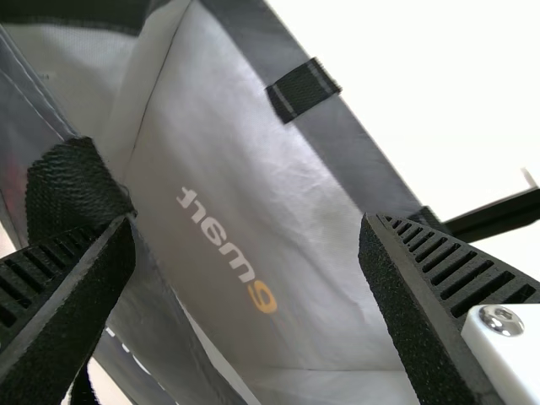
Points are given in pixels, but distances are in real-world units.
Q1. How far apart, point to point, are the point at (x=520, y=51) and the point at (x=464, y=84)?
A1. Around 2.7 inches.

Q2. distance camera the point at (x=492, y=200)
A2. Around 17.8 inches.

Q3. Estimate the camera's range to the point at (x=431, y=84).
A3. Around 18.8 inches.

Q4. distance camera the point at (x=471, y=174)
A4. Around 18.3 inches.

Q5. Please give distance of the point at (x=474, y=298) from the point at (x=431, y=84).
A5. Around 19.2 inches.

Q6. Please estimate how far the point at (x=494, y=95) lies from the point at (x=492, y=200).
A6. Around 5.5 inches.

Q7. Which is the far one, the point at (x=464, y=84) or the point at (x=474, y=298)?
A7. The point at (x=464, y=84).

